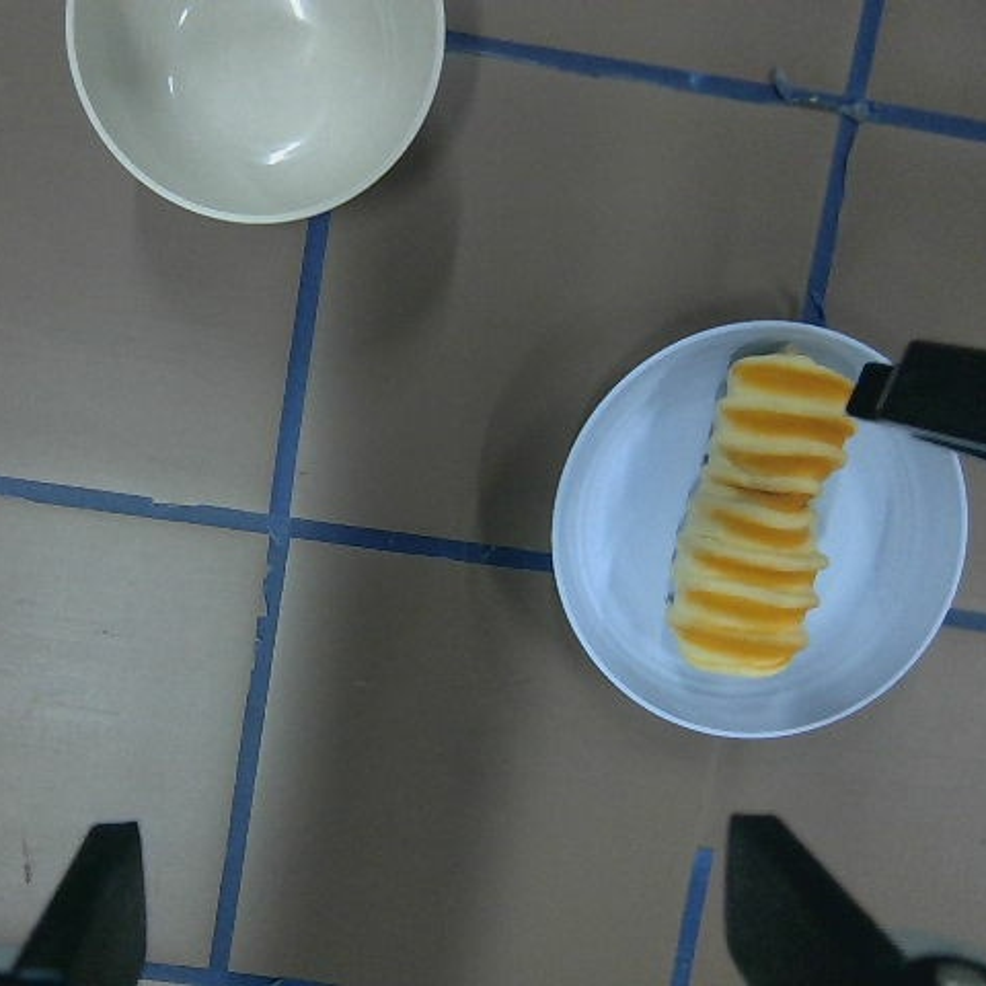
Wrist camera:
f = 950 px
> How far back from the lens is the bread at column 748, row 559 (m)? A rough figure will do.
Approximately 0.43 m.
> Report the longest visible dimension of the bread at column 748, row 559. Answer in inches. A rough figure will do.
That's around 6 in.
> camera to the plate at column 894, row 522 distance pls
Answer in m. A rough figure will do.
Roughly 0.47 m.
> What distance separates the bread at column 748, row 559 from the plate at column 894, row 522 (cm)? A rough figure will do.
approx 10 cm
